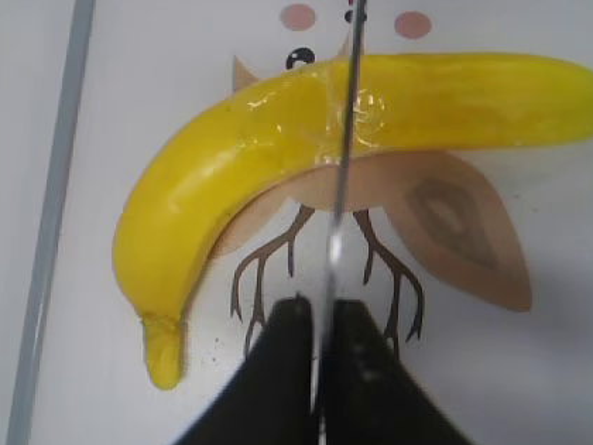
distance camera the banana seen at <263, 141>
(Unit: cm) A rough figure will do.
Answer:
22 centimetres, roughly.
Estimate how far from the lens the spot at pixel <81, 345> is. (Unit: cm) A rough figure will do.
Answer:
Close to 26 centimetres.
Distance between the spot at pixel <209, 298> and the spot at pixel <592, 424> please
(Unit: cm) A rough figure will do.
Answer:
~14 centimetres
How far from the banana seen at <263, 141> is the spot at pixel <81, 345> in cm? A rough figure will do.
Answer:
roughly 10 centimetres
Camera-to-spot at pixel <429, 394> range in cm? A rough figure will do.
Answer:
Approximately 25 centimetres.
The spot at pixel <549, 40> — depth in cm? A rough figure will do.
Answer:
Roughly 25 centimetres from the viewpoint.
